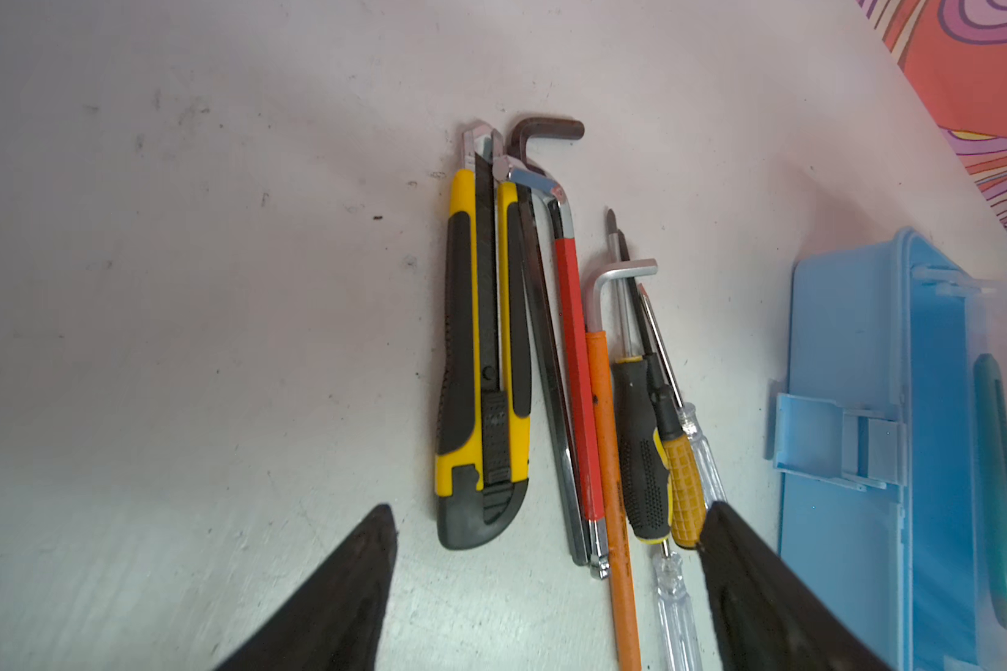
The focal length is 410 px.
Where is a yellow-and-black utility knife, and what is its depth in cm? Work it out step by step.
Position in the image: (483, 427)
Edge pixels: (445, 335), (528, 339)
Span in pixels = √((528 − 445)² + (339 − 335)²) = 83 px
Actual span ≈ 3.5 cm
Distance = focal length × actual span / span in pixels = 410 × 3.5 / 83 = 17.3 cm
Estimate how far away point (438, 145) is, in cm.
18.2
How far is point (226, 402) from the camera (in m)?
0.137
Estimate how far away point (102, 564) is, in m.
0.119
